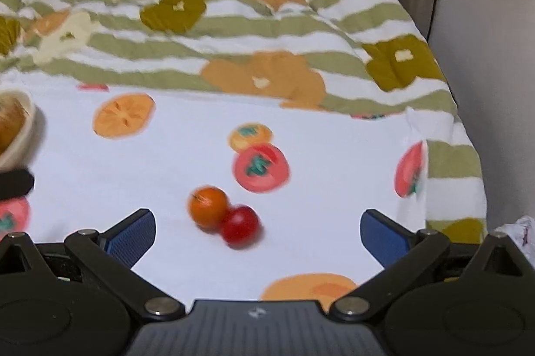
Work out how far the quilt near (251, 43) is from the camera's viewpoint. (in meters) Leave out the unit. 0.799
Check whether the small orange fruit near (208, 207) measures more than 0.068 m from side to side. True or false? false
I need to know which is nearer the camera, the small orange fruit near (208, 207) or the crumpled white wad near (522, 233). small orange fruit
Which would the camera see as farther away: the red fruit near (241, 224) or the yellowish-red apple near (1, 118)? yellowish-red apple
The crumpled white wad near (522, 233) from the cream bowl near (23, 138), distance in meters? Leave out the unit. 0.888
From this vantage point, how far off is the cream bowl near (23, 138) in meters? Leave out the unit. 0.327
